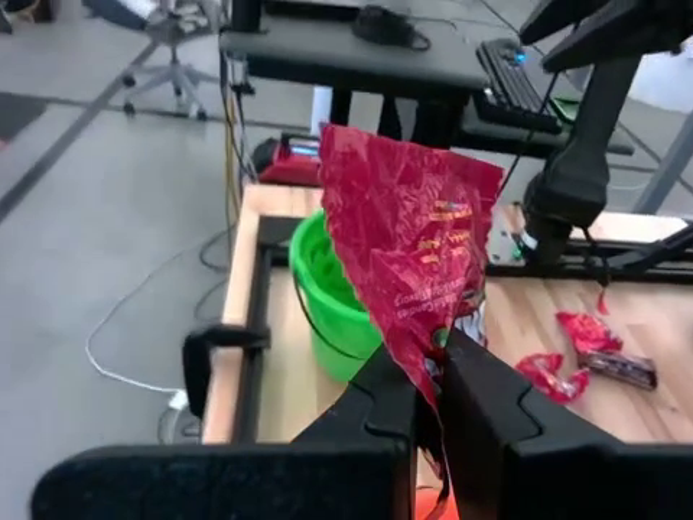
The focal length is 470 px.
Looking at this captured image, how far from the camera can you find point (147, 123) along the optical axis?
103.16 inches

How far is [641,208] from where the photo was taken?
236.3 centimetres

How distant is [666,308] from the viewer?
0.603 m

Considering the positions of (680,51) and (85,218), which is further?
(85,218)

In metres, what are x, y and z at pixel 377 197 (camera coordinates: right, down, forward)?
(0.006, -0.012, 0.090)

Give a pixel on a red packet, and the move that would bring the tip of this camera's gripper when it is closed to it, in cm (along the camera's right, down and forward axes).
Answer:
(410, 239), offset (-0.7, -2.4, -1.8)

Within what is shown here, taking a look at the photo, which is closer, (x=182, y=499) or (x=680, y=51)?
(x=182, y=499)

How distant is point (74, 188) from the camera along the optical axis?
2.094 meters

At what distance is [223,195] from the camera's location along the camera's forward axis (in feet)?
7.144

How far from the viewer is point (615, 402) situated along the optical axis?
474mm

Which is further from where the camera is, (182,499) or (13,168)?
(13,168)

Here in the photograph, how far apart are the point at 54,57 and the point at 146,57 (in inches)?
21.21

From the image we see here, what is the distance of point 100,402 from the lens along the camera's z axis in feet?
4.374

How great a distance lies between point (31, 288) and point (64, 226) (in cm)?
35.4

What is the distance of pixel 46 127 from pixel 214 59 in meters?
1.150

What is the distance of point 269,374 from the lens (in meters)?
0.459

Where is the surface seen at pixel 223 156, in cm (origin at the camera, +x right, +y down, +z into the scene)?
(-62.4, -52.8, 245.4)

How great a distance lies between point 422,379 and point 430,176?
0.040 metres
